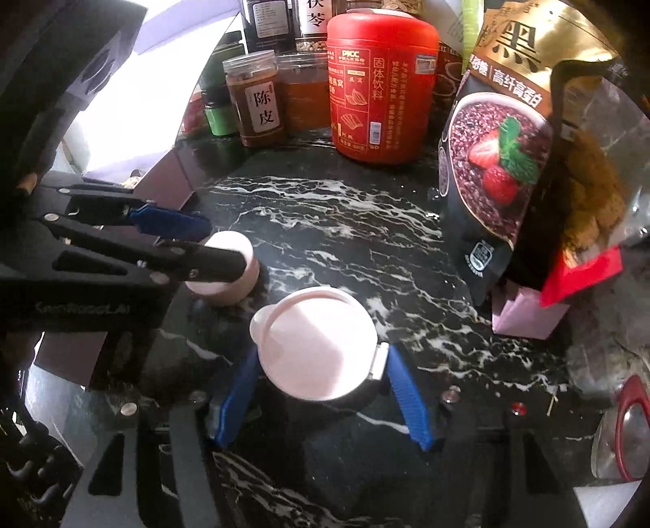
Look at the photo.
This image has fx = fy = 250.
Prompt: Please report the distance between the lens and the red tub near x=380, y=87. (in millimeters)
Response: About 154 mm

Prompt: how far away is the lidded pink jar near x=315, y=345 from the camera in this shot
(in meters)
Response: About 0.115 m

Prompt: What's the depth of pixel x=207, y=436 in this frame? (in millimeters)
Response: About 60 mm

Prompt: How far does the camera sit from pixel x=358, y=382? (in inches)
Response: About 3.9 in

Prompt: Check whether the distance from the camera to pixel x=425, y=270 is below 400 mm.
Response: Yes

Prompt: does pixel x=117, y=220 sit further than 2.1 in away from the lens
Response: Yes

